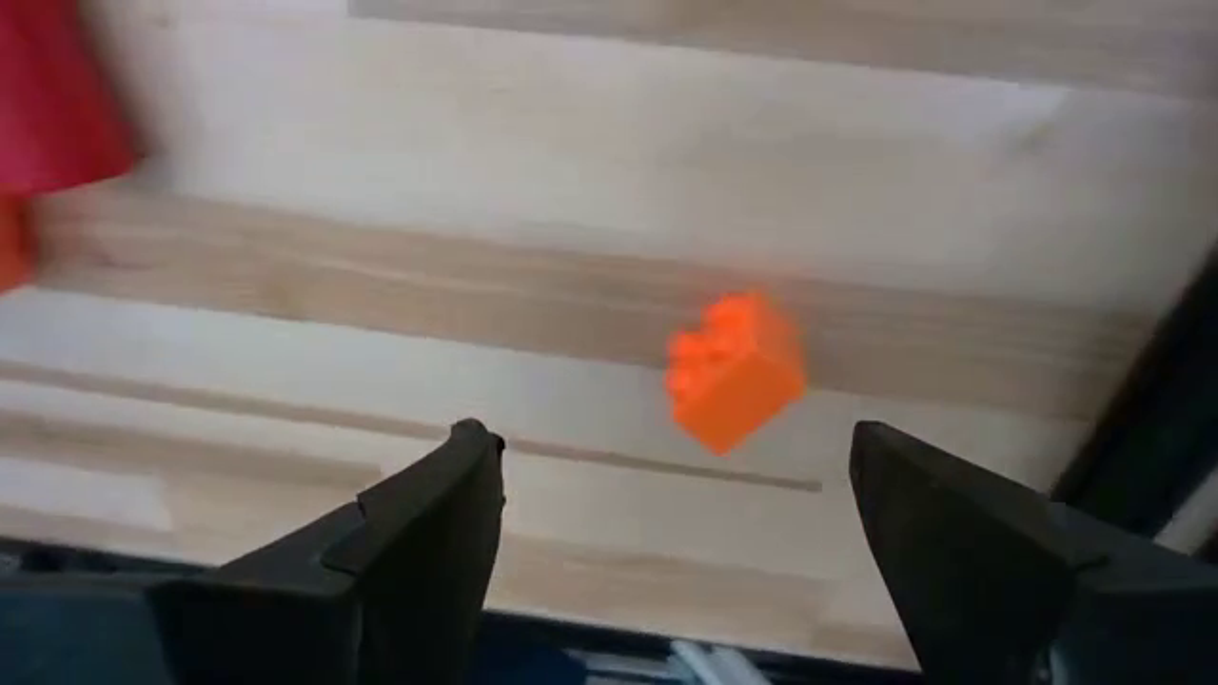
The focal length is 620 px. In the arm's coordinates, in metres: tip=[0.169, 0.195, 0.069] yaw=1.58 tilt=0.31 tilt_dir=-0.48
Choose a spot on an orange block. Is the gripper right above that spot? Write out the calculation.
Orange block: pixel (733, 379)
Spot straight below the gripper: (701, 256)
Offset right in the image ≈ 0.011 m
Offset up in the image ≈ -0.015 m
Image right, in the arm's axes = (cos(yaw), sin(yaw)) = (cos(1.58), sin(1.58)) = (-0.009, 1.000)
Image up, in the arm's axes = (-sin(yaw), cos(yaw)) = (-1.000, -0.009)
Move = offset right × image right + offset up × image up = 0.011 × (-0.009, 1.000) + (-0.015) × (-1.000, -0.009) = (0.015, 0.011) m
New position = tip + move = (0.169, 0.195) + (0.015, 0.011) = (0.184, 0.206) m
Distance to move = √(0.015² + 0.011²) = 0.019 m
Lined up (within 0.02 m)? 0.019 < 0.02, so yes
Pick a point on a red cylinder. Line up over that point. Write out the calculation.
Red cylinder: pixel (65, 136)
Spot straight below the gripper: (701, 256)
Offset right in the image ≈ -0.160 m
Offset up in the image ≈ 0.031 m
Image right, in the arm's axes = (cos(yaw), sin(yaw)) = (cos(1.58), sin(1.58)) = (-0.009, 1.000)
Image up, in the arm's axes = (-sin(yaw), cos(yaw)) = (-1.000, -0.009)
Move = offset right × image right + offset up × image up = -0.160 × (-0.009, 1.000) + 0.031 × (-1.000, -0.009) = (-0.030, -0.160) m
New position = tip + move = (0.169, 0.195) + (-0.030, -0.160) = (0.139, 0.035) m
Distance to move = √((-0.030)² + (-0.160)²) = 0.163 m
Lined up before moving (within 0.02 m)? 0.163 ≥ 0.02, so no
